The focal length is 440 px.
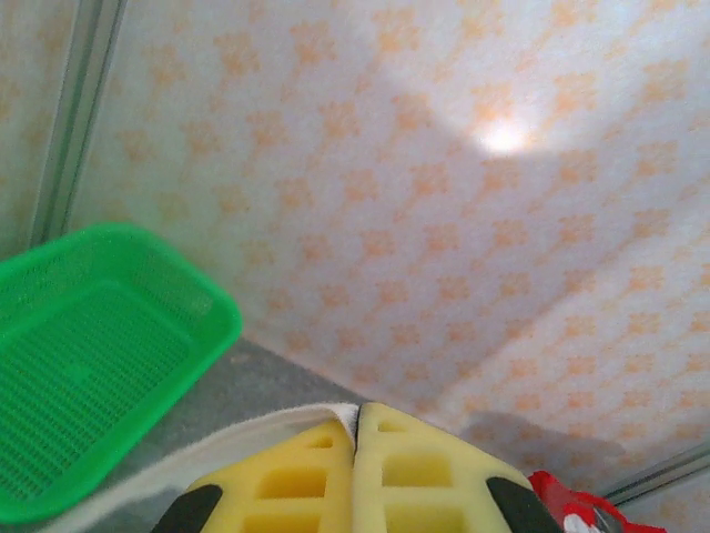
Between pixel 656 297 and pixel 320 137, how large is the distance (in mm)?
555

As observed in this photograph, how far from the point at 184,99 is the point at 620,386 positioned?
845mm

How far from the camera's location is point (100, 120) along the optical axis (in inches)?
22.85

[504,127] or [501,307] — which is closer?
[504,127]

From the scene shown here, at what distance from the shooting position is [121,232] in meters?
0.641

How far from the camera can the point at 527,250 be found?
2.078 feet

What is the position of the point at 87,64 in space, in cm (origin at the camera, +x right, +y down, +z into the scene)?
(-30.9, -23.9, 50.9)

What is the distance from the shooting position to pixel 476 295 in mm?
689

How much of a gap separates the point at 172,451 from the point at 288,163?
1.346ft

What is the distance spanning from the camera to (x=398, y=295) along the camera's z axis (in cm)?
70.3

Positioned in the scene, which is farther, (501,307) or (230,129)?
(501,307)

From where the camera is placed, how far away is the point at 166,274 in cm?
66.5

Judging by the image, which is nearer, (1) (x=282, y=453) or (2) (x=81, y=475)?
(1) (x=282, y=453)

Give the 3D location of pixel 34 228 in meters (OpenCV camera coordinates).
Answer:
(-0.470, -0.059, 0.645)

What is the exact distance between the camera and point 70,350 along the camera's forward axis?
574mm

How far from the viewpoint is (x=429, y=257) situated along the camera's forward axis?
65.6 centimetres

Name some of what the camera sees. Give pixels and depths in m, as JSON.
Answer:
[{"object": "basket", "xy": [89, 355], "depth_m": 0.583}]

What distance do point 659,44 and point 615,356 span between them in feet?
1.597
